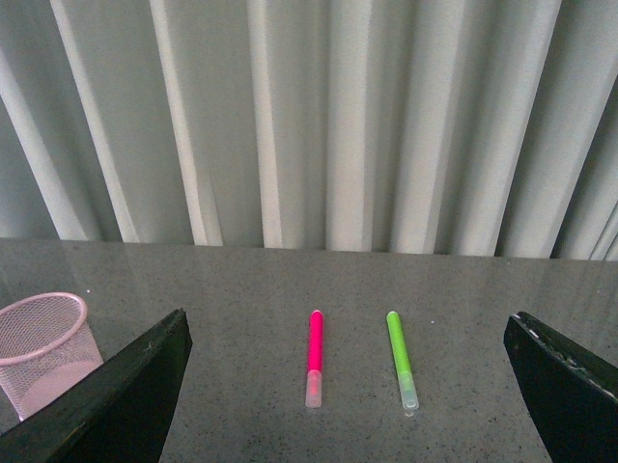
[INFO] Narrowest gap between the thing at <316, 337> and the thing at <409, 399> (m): 0.078
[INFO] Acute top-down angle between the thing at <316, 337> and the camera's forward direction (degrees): 3
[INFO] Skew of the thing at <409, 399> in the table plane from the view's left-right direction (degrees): 88
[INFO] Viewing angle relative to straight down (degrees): 62
